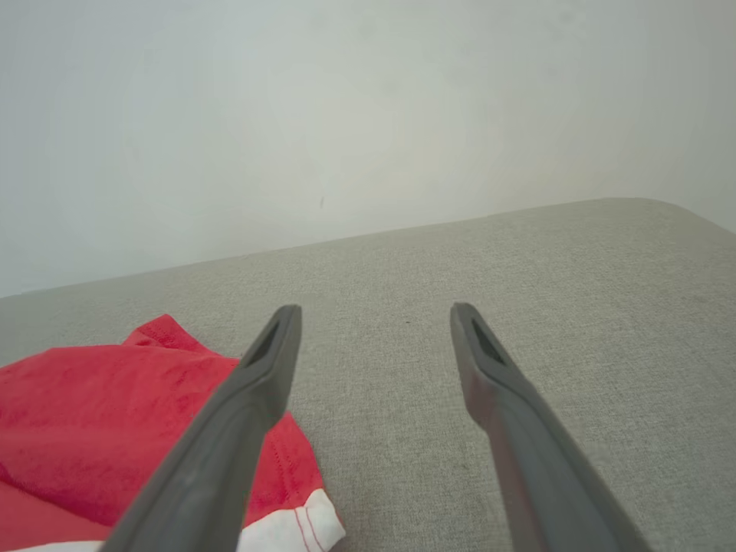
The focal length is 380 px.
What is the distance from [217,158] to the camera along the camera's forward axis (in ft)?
1.855

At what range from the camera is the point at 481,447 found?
18.8 centimetres

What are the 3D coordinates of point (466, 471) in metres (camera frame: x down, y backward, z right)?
(0.095, -0.181, 0.048)

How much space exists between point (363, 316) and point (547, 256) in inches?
6.76

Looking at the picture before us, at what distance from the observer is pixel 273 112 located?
531mm

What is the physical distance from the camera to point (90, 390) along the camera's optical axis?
20.9cm

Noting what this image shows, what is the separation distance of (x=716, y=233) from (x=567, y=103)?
275 millimetres

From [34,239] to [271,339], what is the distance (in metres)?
0.768

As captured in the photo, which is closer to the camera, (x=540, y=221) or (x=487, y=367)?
(x=487, y=367)

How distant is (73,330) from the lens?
0.360 m

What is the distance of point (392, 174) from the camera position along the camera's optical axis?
569mm

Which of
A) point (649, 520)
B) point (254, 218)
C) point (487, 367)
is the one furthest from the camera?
point (254, 218)

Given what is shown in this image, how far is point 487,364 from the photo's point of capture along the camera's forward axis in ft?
0.271

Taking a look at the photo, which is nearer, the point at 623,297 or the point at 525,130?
the point at 623,297

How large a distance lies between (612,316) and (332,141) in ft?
1.418

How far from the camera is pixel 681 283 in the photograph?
0.266 metres

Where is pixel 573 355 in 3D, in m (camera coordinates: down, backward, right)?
(0.049, -0.224, 0.127)

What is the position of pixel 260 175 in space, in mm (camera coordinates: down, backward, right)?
(-152, -576, -161)

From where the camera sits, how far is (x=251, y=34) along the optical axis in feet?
1.594

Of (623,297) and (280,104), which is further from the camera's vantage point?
(280,104)

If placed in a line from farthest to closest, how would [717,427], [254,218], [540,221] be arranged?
[254,218] → [540,221] → [717,427]

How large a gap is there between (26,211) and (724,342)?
88.2cm

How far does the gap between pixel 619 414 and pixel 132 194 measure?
67.2cm
